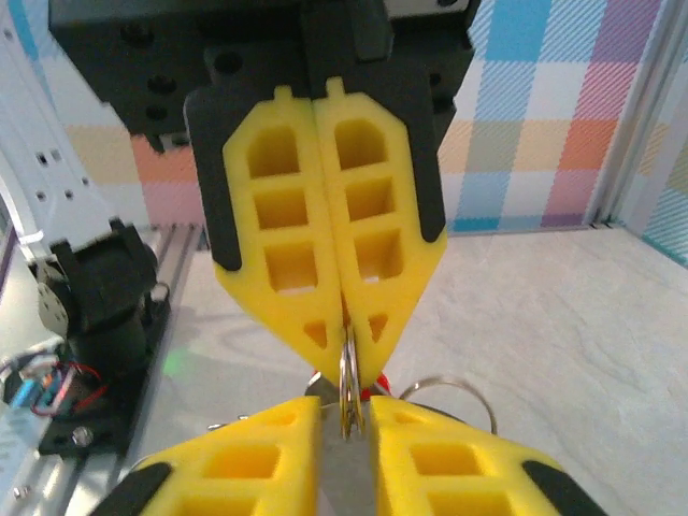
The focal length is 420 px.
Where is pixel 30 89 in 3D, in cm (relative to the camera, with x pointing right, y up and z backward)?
(-22.8, 12.6, -30.9)

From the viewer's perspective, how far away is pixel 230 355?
439mm

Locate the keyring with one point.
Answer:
[347,382]

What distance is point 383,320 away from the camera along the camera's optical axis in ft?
0.301

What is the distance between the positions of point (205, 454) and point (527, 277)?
0.583 m

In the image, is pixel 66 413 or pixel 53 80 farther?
pixel 53 80

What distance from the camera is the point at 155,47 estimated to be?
9.1cm

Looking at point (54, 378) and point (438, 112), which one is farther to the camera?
point (54, 378)

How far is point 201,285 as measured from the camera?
546 millimetres

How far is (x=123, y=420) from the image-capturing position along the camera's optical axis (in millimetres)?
358

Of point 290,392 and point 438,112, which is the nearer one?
point 438,112

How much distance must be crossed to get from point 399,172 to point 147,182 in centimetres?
64.2

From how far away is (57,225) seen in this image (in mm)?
317

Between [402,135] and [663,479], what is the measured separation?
39.8 centimetres

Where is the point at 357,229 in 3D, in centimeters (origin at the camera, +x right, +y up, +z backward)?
(0.4, 0.6, -8.9)

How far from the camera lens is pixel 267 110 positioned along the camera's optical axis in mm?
87

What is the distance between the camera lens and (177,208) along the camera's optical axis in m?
0.674

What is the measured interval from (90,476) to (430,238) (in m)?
0.360
